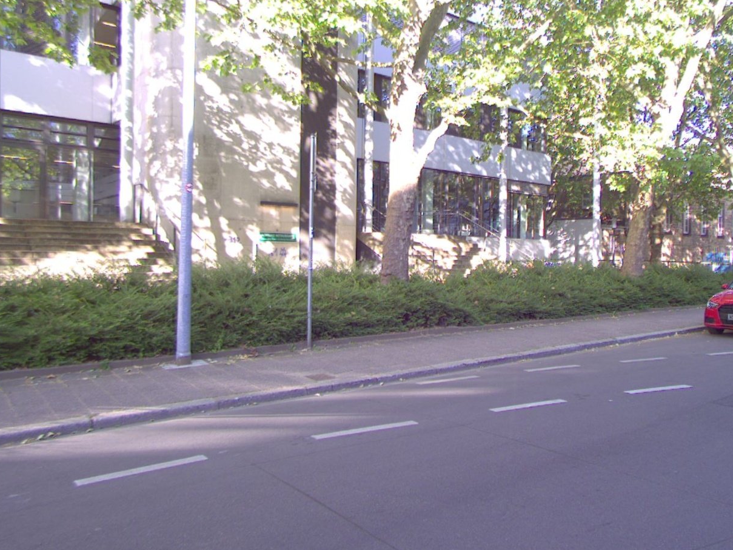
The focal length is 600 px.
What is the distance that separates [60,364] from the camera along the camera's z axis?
746cm

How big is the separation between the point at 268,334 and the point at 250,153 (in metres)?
9.61

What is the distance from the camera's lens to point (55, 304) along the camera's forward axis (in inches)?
316

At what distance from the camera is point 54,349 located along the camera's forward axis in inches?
296

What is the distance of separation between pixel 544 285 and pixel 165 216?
10.2m

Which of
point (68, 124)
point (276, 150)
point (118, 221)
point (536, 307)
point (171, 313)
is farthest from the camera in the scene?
point (68, 124)

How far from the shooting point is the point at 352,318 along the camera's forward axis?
1011 centimetres

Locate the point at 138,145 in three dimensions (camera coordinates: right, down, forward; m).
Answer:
(-6.48, -3.55, 17.35)

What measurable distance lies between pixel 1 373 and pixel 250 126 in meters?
11.7

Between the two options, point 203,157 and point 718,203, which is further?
point 718,203

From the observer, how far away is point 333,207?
19361mm

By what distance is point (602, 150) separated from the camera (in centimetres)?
1729

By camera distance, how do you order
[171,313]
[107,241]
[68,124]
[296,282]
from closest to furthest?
1. [171,313]
2. [296,282]
3. [107,241]
4. [68,124]

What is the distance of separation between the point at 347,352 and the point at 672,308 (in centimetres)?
1162

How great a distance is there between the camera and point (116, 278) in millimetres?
9434

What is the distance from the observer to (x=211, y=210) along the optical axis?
1692 centimetres

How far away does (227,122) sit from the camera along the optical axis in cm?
1708

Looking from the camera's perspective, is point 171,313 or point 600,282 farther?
point 600,282

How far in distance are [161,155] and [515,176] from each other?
20806 millimetres

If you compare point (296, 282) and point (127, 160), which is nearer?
point (296, 282)

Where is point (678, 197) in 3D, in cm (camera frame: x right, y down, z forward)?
(2317, -552, 4353)

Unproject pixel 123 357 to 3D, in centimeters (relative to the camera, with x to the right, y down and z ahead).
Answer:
(-314, 102, 796)

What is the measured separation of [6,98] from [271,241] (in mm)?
8749
